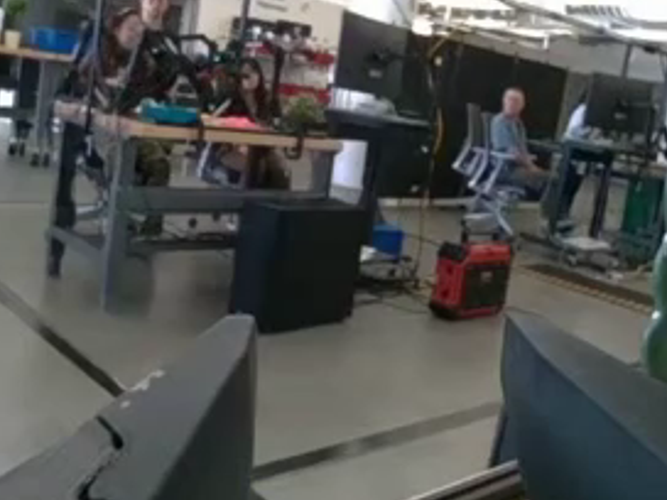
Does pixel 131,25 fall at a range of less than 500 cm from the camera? yes
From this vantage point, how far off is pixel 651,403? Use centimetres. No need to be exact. 8 cm
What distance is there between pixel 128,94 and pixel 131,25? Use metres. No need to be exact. 0.33 m
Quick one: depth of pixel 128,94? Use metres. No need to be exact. 3.37 m
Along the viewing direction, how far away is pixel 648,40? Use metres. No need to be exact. 5.20 m
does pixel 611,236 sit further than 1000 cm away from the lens no
